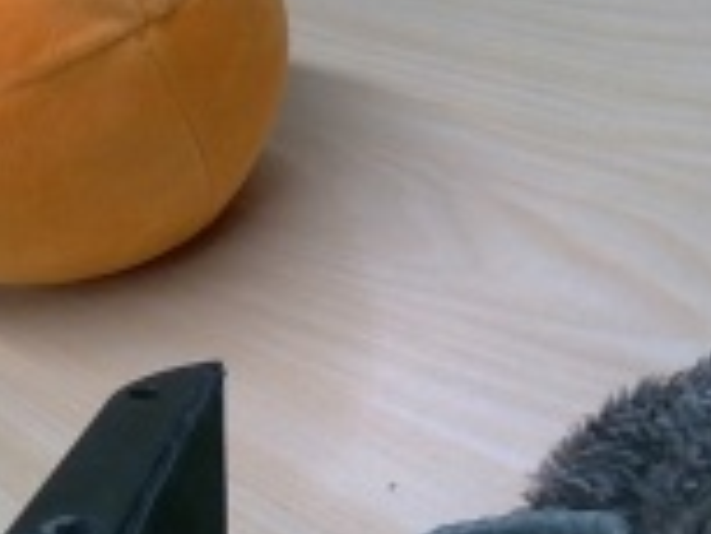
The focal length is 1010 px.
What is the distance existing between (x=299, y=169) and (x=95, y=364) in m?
0.084

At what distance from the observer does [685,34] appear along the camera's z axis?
303 mm

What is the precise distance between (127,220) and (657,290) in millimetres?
123

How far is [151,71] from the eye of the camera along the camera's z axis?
0.224 metres

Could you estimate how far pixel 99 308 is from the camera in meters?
0.263

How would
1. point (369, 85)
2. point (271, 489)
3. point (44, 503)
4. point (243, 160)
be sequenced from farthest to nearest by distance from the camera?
point (369, 85), point (243, 160), point (271, 489), point (44, 503)

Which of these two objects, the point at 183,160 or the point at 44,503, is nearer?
the point at 44,503

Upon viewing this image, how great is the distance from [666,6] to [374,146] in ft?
0.343

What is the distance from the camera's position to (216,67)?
0.234 meters

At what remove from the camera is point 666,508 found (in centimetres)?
13.6

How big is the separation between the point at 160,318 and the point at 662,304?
0.398 feet

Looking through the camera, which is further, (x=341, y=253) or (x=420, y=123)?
(x=420, y=123)

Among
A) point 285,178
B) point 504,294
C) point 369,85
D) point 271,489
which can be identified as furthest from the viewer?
point 369,85

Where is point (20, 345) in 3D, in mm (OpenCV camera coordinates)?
(-85, 20, 259)

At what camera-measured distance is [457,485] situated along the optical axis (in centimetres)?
19.5

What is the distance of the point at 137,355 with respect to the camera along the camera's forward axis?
246 millimetres

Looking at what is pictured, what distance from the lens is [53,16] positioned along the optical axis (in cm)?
21.6

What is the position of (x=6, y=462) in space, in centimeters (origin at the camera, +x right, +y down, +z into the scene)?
(-7.9, 4.4, 22.8)

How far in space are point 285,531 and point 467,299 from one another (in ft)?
0.236

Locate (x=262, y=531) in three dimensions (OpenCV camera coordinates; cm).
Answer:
(-1.8, 5.3, 19.7)

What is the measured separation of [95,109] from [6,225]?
0.035 m

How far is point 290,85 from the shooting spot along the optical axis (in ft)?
1.082
